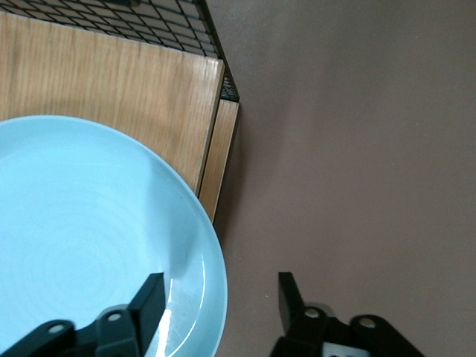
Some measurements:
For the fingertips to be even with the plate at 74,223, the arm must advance 0.005m.
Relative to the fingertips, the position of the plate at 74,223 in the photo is higher.
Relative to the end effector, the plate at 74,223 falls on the left.
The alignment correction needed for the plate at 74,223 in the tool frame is 0.084m left and 0.034m up.
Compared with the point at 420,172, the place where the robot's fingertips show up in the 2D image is lower.
